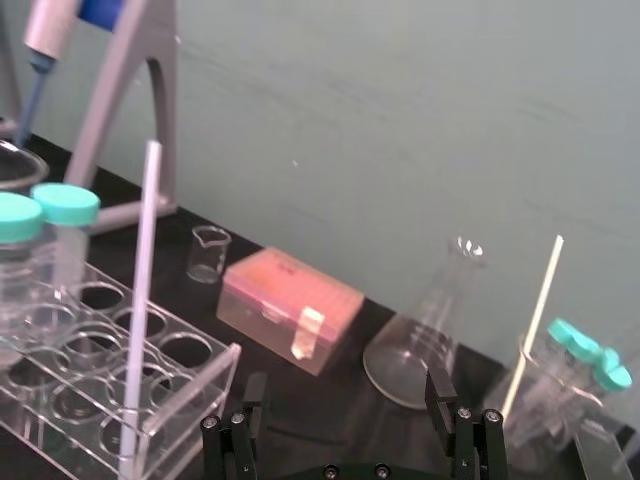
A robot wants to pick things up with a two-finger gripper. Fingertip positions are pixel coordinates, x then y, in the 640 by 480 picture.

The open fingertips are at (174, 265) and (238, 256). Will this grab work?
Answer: Yes

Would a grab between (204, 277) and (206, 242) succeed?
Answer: Yes

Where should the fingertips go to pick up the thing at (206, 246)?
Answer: [[177, 253], [234, 264]]

